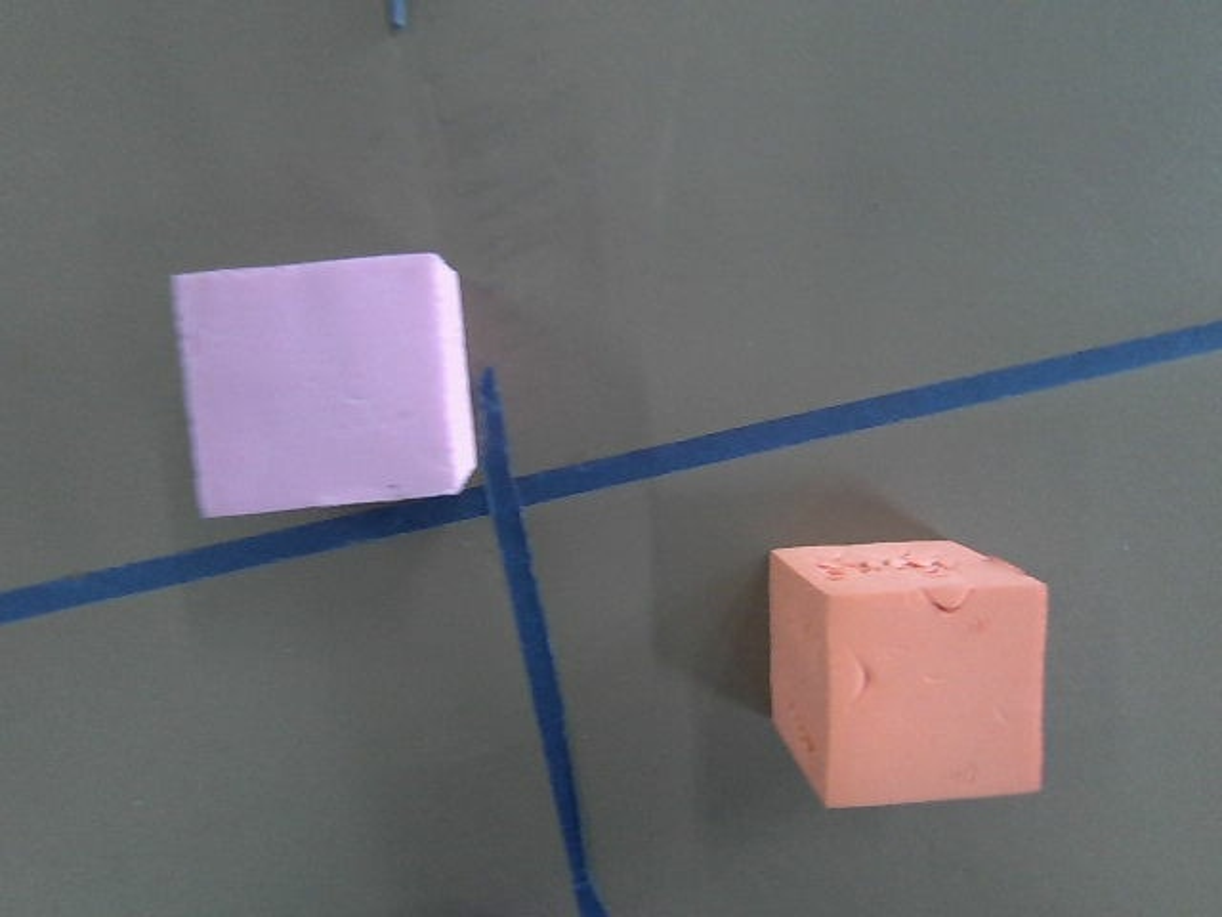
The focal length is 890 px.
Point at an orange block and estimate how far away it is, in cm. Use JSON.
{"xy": [905, 640], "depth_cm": 23.8}
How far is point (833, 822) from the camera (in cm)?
30.6
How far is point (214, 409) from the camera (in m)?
0.216
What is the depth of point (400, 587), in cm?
28.4
